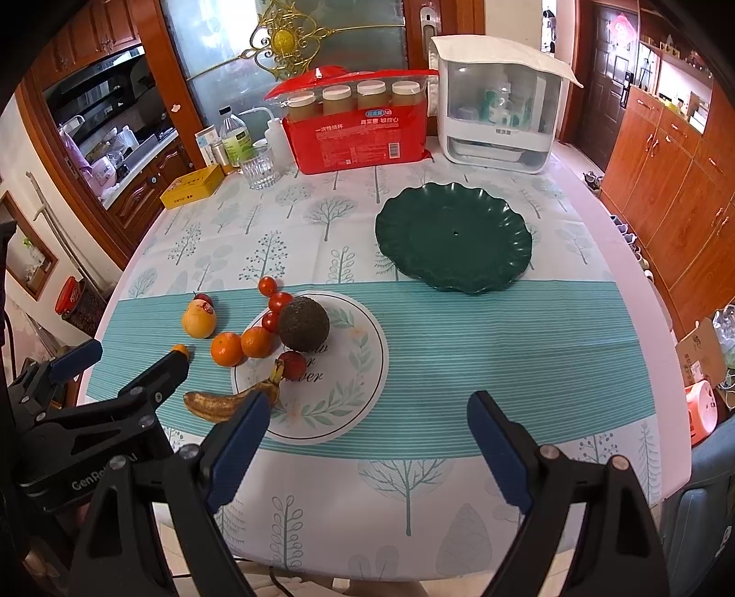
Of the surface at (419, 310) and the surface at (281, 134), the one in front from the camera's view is the surface at (419, 310).
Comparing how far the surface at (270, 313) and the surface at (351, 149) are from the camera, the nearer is the surface at (270, 313).
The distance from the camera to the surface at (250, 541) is 0.218 meters.
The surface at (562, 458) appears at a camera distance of 0.066 meters.
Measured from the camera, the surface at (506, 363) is 0.300 meters away.
